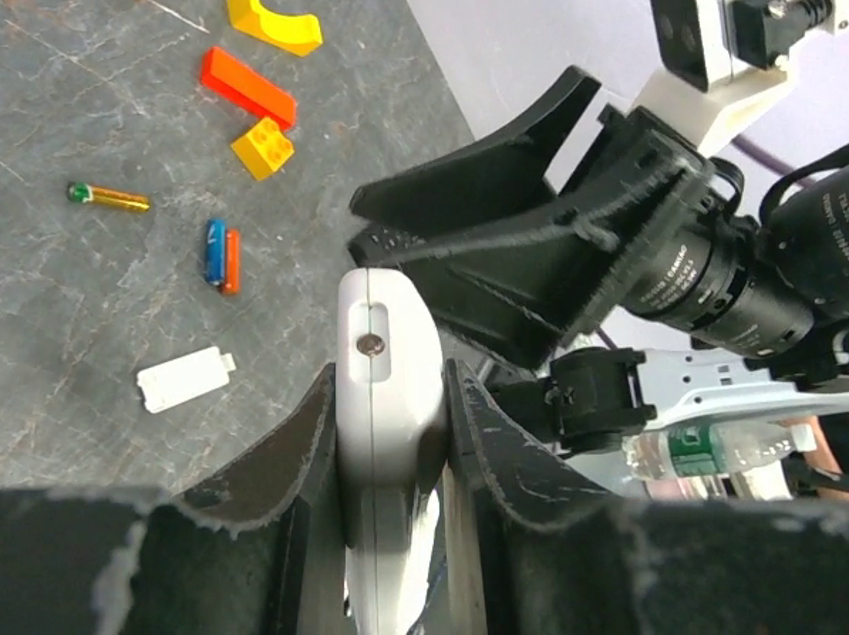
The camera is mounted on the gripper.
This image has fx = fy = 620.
* **the yellow brick seen at (x=263, y=148) - width:** 1.4 inches
* **the dark blue battery depth estimate:** 15.2 inches
* **the yellow brick seen at (x=263, y=148) depth estimate:** 16.8 inches
* **estimated 3D distance, the dark blue battery seen at (x=216, y=240) to the orange block seen at (x=225, y=77):** 4.9 inches
